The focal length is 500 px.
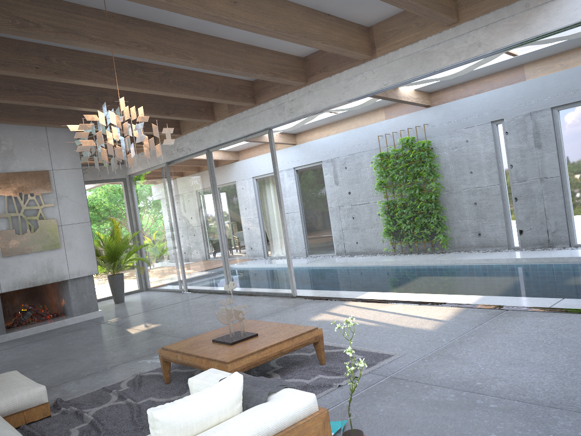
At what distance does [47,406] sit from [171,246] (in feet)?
21.8

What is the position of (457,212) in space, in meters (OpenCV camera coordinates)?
(3.43, -0.12, 10.37)

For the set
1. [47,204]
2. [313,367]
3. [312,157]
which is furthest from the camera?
[312,157]

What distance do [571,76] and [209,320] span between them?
7.19 metres

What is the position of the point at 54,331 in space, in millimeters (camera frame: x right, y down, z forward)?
(-3886, 1861, 8273)

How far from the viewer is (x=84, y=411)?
4.15m

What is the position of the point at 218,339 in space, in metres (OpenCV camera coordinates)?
(-0.65, 1.09, 4.49)

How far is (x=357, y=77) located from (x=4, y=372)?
564 cm

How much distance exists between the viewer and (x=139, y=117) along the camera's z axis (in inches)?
153

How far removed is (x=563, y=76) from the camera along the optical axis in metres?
8.60

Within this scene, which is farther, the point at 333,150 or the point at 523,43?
the point at 333,150

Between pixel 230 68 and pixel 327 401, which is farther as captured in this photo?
pixel 230 68

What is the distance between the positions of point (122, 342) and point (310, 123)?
7.58 meters

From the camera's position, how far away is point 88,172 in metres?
11.2

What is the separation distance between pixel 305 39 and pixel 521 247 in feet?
20.7

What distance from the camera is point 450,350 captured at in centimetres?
441

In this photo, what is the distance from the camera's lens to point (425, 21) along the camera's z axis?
5663 millimetres

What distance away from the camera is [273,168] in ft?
26.6

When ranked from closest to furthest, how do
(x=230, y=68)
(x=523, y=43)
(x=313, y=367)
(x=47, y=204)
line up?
1. (x=313, y=367)
2. (x=523, y=43)
3. (x=230, y=68)
4. (x=47, y=204)

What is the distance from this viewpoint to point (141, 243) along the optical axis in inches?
463

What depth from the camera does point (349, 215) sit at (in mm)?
12532

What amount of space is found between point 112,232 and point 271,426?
366 inches

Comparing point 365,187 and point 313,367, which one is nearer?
point 313,367
